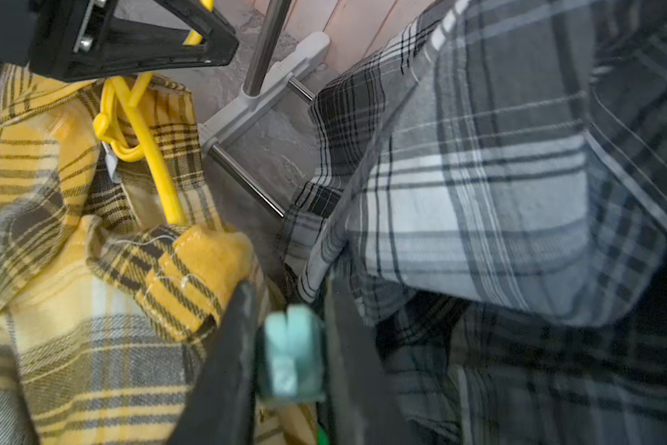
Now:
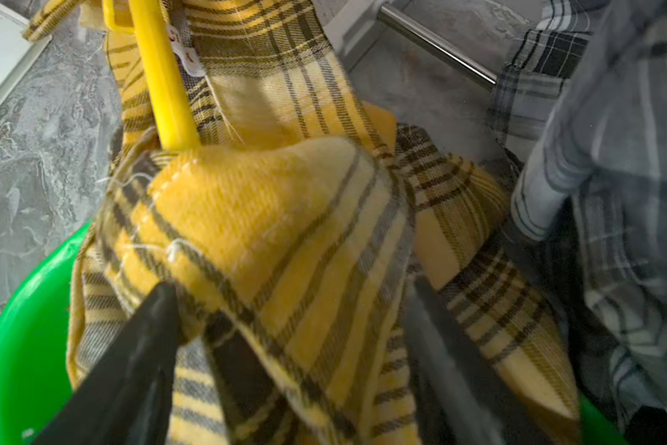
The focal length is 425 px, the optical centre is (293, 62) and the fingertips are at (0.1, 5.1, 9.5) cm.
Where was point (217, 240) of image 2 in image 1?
[211, 276]
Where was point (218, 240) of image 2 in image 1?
[211, 277]
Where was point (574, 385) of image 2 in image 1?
[321, 428]
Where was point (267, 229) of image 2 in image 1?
[231, 274]
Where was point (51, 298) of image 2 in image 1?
out of view
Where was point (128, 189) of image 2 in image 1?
[148, 247]
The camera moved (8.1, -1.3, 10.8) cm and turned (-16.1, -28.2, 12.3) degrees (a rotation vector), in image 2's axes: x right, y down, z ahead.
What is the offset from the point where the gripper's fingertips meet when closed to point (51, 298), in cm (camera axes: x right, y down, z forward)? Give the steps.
Same point in image 1: out of view, so can't triangulate
Depth by eye ≈ 27.3 cm
Right of the camera ≈ -15.5 cm
Down from the camera ≈ 14.1 cm
Offset = (right, down, depth) − fingertips = (-15.5, 14.1, 27.3) − (0.1, 5.1, 9.5) = (-15.6, 9.0, 17.8) cm
Between the fingers? no
